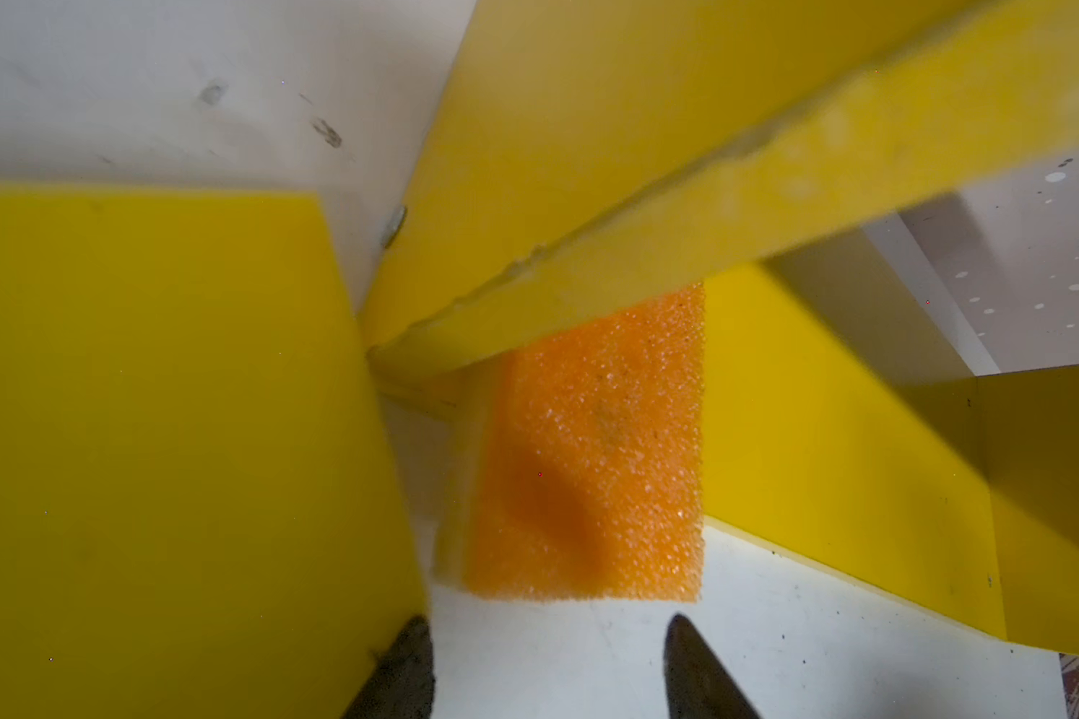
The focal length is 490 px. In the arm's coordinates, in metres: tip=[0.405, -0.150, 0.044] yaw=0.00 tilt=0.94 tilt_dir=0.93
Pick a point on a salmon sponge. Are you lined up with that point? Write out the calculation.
Salmon sponge: pixel (574, 516)
Going straight down, the gripper lands at: (453, 609)
Error right in the picture ≈ 0.011 m
Error up in the picture ≈ 0.021 m
Picture right, in the arm's axes = (cos(yaw), sin(yaw)) = (cos(0.00), sin(0.00)) = (1.000, 0.000)
Picture up, in the arm's axes = (-sin(yaw), cos(yaw)) = (0.000, 1.000)
Move = error right × picture right + error up × picture up = 0.011 × (1.000, 0.000) + 0.021 × (0.000, 1.000) = (0.011, 0.021) m
Target = tip + move = (0.405, -0.150) + (0.011, 0.021) = (0.416, -0.129) m
Length of the move = √(0.011² + 0.021²) = 0.024 m
Lined up (within 0.02 m)? 0.024 ≥ 0.02, so no
